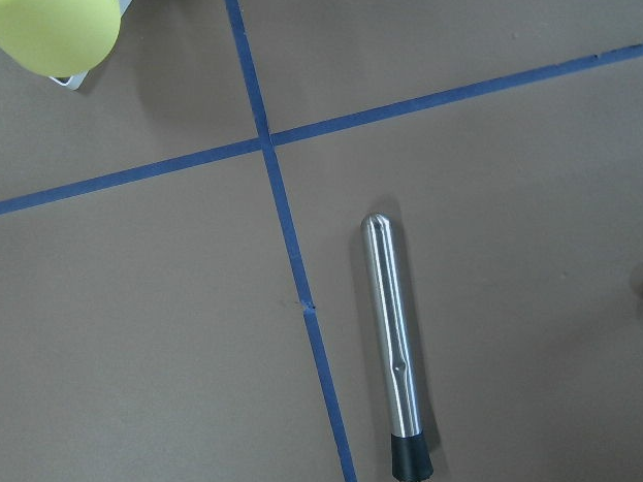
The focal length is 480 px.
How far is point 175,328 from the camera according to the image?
0.39 m

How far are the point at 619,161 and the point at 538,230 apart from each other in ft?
0.27

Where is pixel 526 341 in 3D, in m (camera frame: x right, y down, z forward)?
(0.167, 0.081, 0.390)

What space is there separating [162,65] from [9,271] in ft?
0.67

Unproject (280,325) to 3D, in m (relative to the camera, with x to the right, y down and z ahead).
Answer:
(-0.033, 0.069, 0.387)

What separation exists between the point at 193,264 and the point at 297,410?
0.15 meters

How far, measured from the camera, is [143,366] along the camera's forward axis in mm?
389

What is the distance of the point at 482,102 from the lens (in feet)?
1.24

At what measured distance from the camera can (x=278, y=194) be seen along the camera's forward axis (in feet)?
1.25

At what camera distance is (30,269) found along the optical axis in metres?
0.38

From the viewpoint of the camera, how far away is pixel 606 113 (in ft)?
1.24

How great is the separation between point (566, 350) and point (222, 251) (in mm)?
290

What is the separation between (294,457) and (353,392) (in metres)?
0.07

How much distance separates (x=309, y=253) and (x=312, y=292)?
0.104 ft

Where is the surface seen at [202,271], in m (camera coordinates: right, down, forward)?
(-0.095, 0.025, 0.384)

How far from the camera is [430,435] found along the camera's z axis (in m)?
0.39

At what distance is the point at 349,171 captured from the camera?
1.246 feet

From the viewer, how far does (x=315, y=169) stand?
1.245 ft
